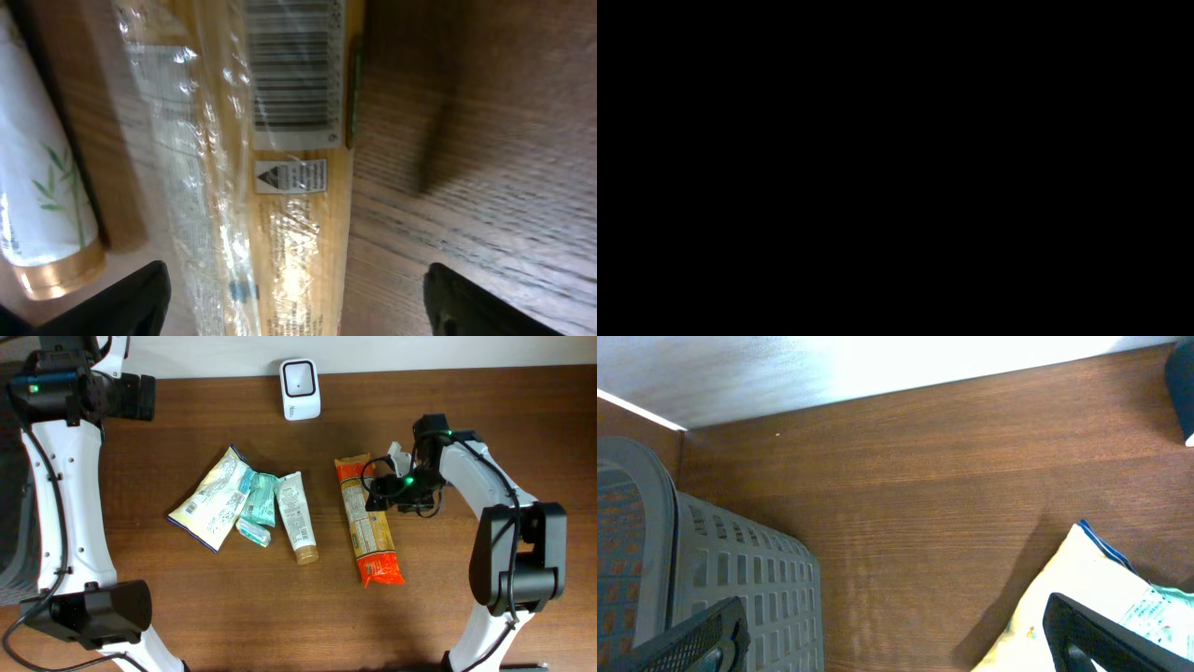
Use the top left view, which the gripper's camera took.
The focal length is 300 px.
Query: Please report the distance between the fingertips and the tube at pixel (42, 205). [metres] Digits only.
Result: 0.162
